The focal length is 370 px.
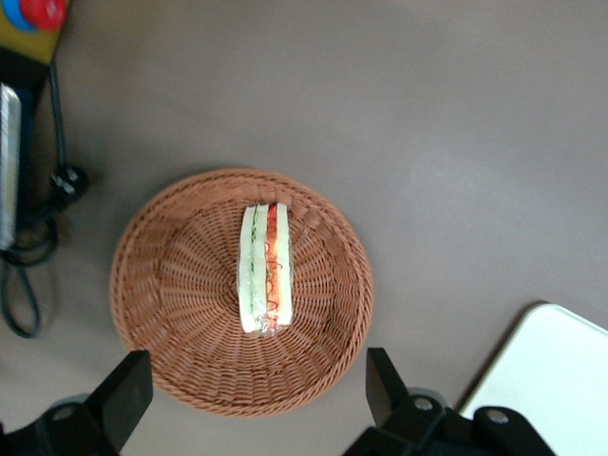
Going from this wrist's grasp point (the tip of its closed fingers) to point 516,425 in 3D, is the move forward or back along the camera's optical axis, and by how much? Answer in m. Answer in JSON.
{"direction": "back", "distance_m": 0.070}

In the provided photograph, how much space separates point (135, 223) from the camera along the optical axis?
39.1 cm

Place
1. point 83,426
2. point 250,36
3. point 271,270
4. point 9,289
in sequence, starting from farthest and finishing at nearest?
point 9,289 > point 250,36 > point 271,270 > point 83,426

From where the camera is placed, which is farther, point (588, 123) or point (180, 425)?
point (180, 425)

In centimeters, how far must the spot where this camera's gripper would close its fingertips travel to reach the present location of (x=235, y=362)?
33.4

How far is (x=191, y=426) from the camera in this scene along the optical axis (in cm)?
49.8

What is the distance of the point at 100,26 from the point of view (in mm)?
402

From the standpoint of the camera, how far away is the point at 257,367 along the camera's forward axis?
470 mm

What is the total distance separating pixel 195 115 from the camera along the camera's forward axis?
0.42m

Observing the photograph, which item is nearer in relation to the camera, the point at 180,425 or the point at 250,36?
the point at 250,36

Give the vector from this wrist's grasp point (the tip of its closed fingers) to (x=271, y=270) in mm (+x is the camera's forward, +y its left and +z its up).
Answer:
(197, 22, 16)

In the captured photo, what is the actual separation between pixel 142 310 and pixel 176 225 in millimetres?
108

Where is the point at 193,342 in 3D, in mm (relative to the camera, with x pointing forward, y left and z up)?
(461, 142, -138)

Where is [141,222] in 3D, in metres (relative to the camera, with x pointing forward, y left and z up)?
(0.390, 0.176, 0.011)

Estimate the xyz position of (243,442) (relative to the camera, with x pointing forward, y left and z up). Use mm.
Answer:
(504, 87, -288)

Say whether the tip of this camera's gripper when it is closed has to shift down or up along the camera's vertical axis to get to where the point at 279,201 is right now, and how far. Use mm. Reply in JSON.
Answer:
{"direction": "up", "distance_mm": 87}

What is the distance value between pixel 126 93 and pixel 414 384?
50.8 centimetres

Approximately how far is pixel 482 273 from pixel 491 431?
412mm

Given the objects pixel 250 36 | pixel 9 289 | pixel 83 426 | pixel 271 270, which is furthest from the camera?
pixel 9 289

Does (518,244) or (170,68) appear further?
(518,244)

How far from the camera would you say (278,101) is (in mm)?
421

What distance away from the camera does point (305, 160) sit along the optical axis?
0.43 m

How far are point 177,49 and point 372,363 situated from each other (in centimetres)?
40.9

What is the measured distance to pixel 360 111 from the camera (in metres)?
0.42

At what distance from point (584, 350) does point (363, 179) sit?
37.4 cm

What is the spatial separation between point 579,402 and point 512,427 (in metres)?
0.55

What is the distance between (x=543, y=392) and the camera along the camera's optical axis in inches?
19.46
